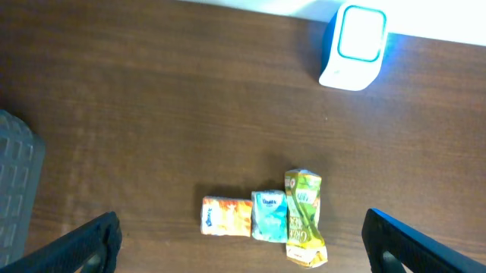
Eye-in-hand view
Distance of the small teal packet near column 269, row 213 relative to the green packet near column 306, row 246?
Roughly 6.8 cm
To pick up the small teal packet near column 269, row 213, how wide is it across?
Roughly 5.1 cm
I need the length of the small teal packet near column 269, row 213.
Roughly 7.4 cm
